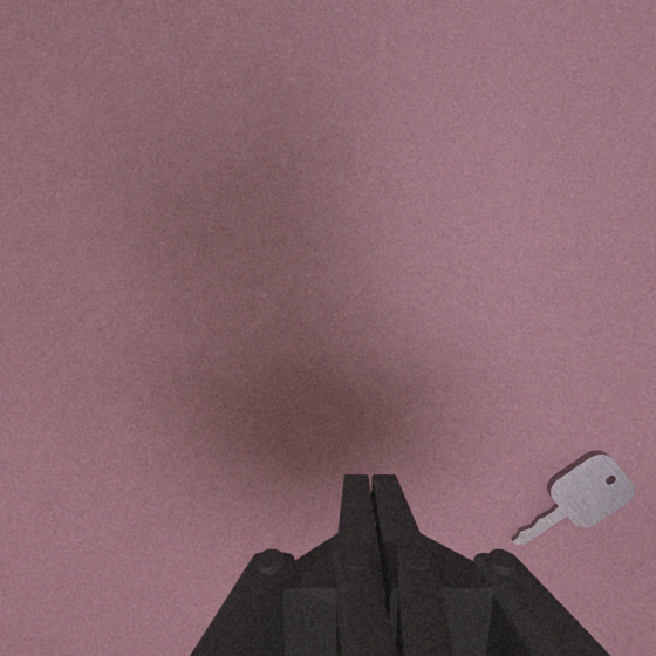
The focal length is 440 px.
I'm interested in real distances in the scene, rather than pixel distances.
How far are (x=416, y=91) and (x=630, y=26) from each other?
2.60 inches

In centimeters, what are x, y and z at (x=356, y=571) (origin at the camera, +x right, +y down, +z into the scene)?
(0.5, 4.2, 7.6)

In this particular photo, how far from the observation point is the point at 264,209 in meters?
0.148

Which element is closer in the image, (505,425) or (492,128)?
(492,128)

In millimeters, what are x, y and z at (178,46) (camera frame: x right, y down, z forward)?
(-45, -85, 135)

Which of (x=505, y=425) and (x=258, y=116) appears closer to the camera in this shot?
(x=258, y=116)

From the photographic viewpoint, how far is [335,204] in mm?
147

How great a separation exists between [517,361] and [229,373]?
10.6cm

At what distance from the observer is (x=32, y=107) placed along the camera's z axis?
0.456 ft

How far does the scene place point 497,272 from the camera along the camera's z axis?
15.4 cm

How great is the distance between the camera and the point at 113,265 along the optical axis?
0.500 ft

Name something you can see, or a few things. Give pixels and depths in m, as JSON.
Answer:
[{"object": "key", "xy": [581, 494], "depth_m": 0.174}]

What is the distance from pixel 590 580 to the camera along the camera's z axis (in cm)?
19.0

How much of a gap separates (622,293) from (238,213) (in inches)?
5.35

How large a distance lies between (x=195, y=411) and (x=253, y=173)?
0.089 meters

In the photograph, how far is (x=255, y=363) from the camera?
162 mm

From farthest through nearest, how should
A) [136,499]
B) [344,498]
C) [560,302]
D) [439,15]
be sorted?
[136,499] → [560,302] → [439,15] → [344,498]

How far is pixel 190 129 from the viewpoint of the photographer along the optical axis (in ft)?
0.462
